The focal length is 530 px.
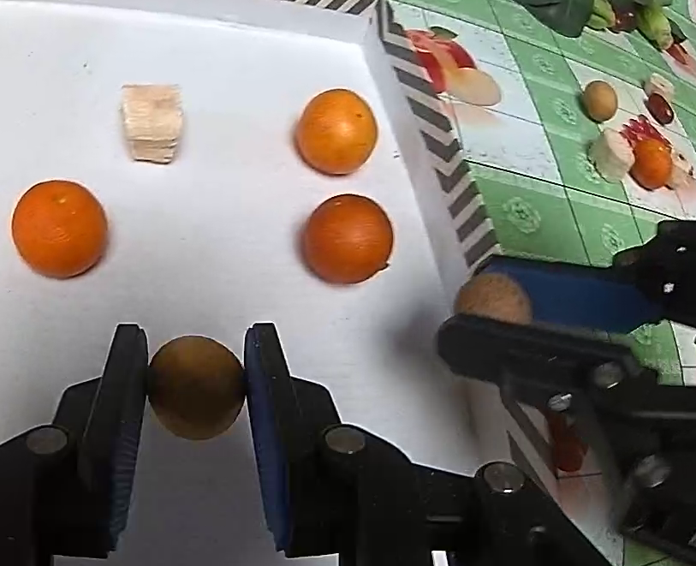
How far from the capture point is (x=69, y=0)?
0.202 meters

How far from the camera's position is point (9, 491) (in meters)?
0.060

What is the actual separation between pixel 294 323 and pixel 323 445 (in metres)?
0.096

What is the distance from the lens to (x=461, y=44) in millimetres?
319

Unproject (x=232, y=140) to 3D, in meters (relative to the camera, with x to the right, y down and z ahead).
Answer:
(-0.046, -0.058, 0.206)

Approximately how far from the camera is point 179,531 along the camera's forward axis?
0.134m

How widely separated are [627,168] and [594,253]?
0.246ft

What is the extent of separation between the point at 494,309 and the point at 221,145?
0.126 metres

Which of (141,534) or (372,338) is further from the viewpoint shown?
(372,338)

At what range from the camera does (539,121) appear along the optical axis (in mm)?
303

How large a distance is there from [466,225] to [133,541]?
0.516 ft

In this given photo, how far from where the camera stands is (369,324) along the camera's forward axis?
0.190m

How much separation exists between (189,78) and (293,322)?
120 mm

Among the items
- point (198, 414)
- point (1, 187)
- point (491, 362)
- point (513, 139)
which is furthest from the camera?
point (513, 139)

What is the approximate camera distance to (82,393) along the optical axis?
0.298ft

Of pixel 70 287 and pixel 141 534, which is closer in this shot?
pixel 141 534

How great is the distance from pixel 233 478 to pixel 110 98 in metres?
0.155

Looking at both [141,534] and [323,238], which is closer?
[141,534]

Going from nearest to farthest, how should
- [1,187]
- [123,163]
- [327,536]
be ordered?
[327,536], [1,187], [123,163]

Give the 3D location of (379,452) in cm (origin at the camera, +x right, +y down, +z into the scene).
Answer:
(0.6, 2.8, 8.4)

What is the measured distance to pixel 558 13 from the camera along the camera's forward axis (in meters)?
0.386

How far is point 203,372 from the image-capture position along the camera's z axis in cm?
11.0

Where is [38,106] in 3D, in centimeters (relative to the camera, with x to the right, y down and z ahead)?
(-12.1, -6.9, 17.4)
